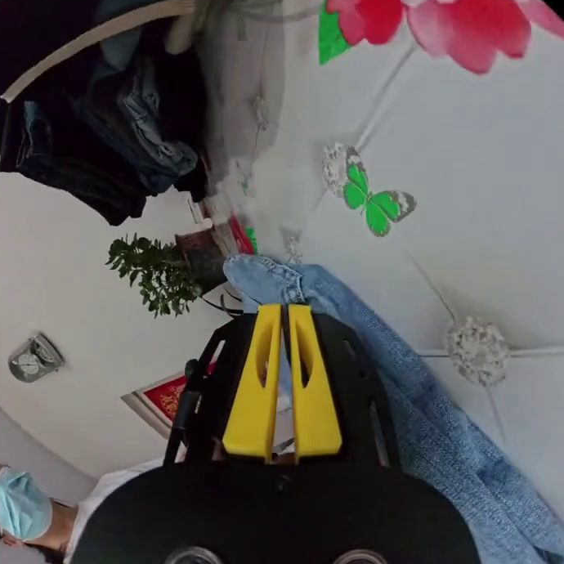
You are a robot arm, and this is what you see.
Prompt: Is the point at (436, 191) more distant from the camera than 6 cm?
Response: yes

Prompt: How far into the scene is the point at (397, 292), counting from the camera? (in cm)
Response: I'd estimate 12 cm.

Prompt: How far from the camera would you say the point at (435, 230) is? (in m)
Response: Maybe 0.09 m.

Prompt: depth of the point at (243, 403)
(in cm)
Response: Roughly 7 cm.

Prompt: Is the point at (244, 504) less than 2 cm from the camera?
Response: no

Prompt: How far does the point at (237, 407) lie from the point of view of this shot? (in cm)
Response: Approximately 6 cm.

